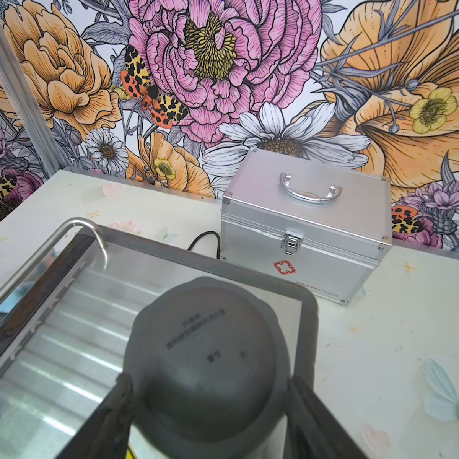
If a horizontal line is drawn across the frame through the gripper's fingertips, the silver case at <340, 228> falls above it.
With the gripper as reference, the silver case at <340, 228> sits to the right.
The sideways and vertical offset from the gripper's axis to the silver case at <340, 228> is 7.5in right and 2.7in down.
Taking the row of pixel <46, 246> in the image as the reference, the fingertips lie below it.
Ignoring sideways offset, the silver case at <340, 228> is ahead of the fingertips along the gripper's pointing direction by 11.3in.
